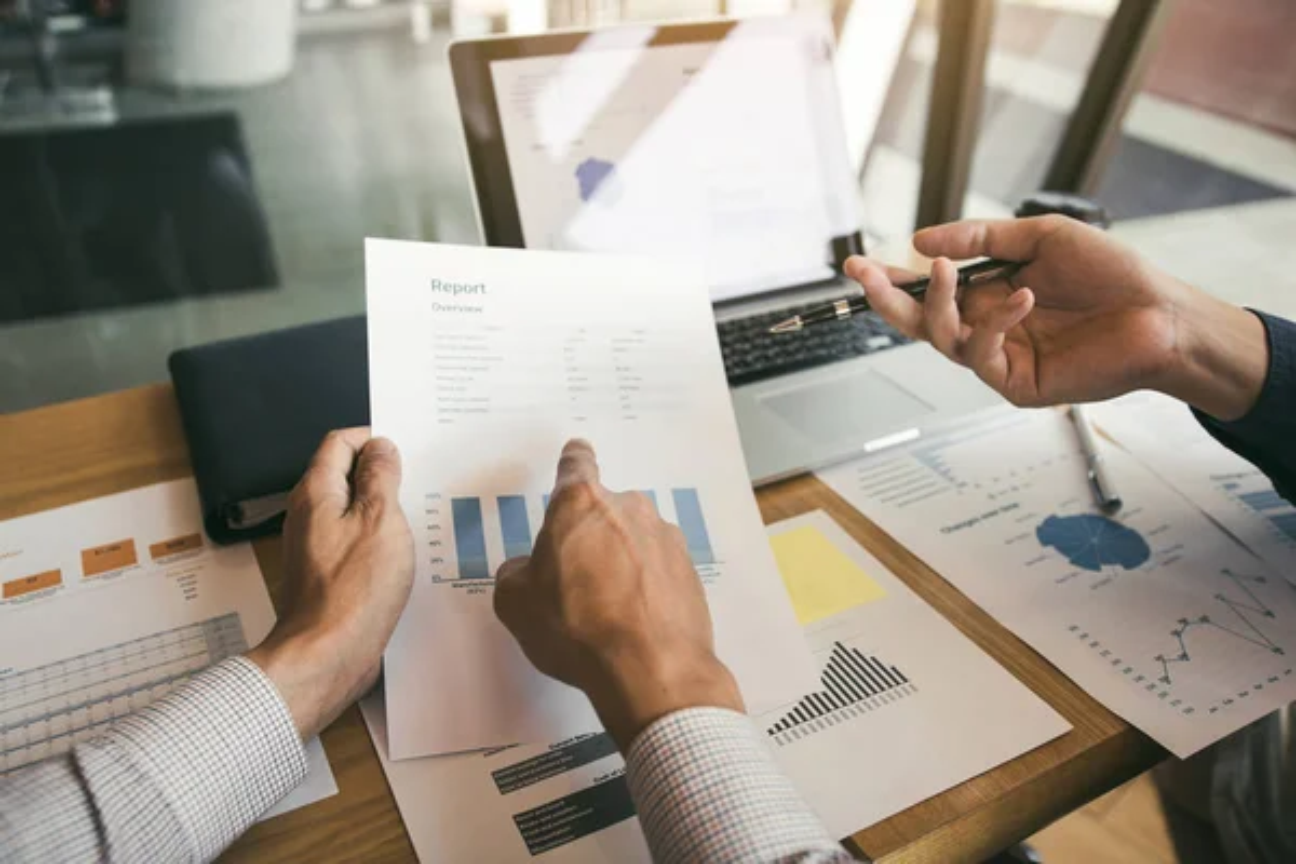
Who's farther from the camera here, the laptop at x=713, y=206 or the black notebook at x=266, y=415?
Of the laptop at x=713, y=206 and the black notebook at x=266, y=415, the more remote from the camera is the laptop.
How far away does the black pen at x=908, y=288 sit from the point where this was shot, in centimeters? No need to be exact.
The black pen at x=908, y=288 has a depth from the camera of 73 cm.
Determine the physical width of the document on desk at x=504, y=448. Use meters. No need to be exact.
To fit around the document on desk at x=504, y=448, the fingers should spread 0.17 m.
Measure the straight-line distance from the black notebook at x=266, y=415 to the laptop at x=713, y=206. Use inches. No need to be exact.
The estimated distance from the laptop at x=713, y=206 to the black notebook at x=266, y=415 is 13 in.
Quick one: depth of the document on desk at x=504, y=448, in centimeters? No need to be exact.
The document on desk at x=504, y=448 appears at a camera distance of 65 cm.
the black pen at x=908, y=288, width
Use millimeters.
For the black pen at x=908, y=288, the width is 11 mm.
